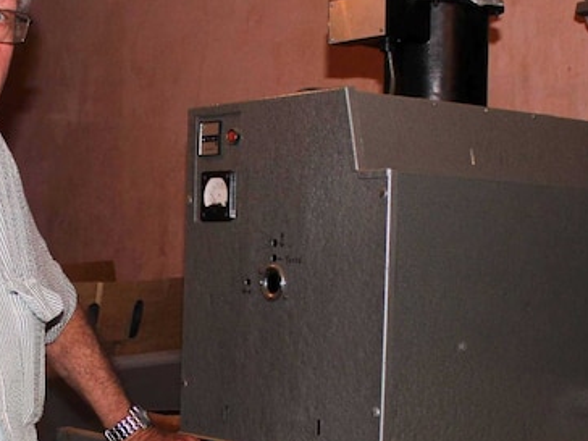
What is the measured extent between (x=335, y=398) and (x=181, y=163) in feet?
8.43

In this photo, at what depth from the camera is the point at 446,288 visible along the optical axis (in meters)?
1.52

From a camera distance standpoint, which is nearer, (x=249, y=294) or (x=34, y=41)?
(x=249, y=294)

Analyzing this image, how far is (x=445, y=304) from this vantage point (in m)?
1.52

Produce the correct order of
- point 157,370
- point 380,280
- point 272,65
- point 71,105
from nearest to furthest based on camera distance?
point 380,280, point 157,370, point 272,65, point 71,105

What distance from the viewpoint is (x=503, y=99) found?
3.04 metres

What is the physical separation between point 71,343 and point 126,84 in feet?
8.20

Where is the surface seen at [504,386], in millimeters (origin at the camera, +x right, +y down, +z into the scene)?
(262, 208, 1608)

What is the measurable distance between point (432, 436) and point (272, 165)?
1.26 feet

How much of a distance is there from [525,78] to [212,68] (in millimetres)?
1199

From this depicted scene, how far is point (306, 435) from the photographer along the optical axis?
60.8 inches

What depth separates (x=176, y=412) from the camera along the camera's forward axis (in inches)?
109

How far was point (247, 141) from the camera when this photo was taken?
1.62 meters

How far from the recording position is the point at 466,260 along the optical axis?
5.05 feet

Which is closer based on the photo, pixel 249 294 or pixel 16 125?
pixel 249 294

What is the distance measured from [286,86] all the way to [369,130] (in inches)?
83.5

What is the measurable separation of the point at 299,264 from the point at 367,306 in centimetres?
12

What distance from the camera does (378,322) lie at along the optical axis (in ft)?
4.78

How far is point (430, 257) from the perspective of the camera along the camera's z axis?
1.50 meters

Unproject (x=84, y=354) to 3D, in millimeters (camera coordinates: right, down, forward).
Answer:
(-309, 198, 1853)

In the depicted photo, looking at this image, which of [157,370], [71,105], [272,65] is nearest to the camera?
[157,370]

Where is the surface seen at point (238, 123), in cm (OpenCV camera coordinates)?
(-7, -13, 163)

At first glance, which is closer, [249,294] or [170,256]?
[249,294]
